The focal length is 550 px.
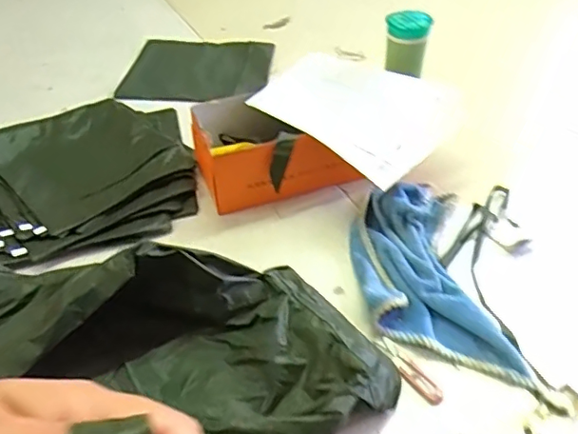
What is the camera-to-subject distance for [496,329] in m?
0.670

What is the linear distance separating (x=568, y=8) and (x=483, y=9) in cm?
22.3

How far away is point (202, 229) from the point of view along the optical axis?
2.849ft

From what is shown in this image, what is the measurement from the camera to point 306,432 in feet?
1.797

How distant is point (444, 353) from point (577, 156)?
0.484 m

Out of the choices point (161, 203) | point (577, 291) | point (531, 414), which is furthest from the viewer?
point (161, 203)

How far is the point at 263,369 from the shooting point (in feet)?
2.082

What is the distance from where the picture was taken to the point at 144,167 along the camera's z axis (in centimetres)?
93.6

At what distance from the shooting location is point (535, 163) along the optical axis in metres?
0.928

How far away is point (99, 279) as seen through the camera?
62.2cm

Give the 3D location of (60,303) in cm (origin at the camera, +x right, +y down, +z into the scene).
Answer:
(-25.8, 9.7, 61.5)

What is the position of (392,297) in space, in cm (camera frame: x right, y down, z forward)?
(12.9, 10.1, 69.6)

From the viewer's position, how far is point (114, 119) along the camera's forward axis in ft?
3.589

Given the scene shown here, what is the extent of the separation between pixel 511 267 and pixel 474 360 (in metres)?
0.173

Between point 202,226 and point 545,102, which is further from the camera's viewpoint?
point 545,102

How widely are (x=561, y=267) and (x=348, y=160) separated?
13.40 inches

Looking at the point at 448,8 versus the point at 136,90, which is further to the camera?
the point at 448,8

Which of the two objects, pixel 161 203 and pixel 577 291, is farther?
pixel 161 203

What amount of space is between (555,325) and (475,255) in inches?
5.32

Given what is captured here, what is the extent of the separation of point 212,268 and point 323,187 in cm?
31.2

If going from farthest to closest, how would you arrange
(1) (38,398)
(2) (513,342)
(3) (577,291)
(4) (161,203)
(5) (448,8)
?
(5) (448,8) → (4) (161,203) → (3) (577,291) → (2) (513,342) → (1) (38,398)

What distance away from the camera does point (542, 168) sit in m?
0.919

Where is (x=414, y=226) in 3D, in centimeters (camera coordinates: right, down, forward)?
(18.1, 1.3, 80.5)
